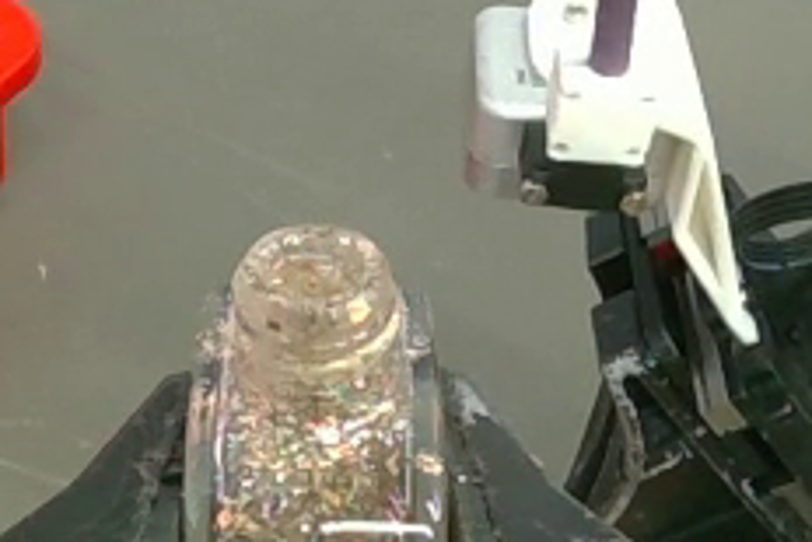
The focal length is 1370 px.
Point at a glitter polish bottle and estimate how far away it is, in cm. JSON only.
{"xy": [313, 431], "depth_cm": 10.5}
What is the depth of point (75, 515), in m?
0.104
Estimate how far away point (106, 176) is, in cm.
51.7
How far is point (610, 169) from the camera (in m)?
0.258
